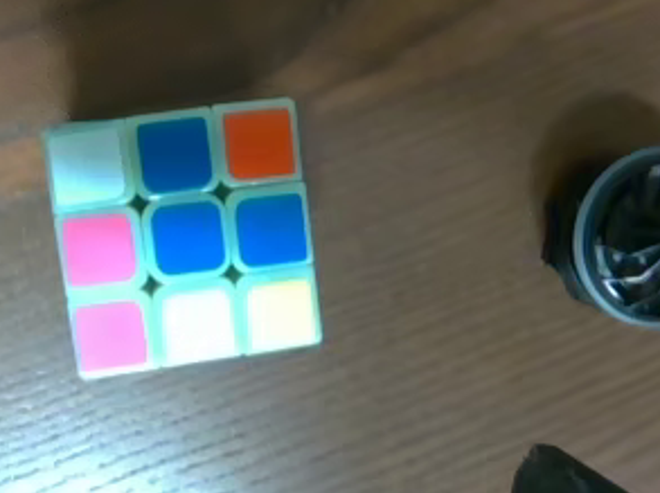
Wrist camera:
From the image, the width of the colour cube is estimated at 5.5 cm.
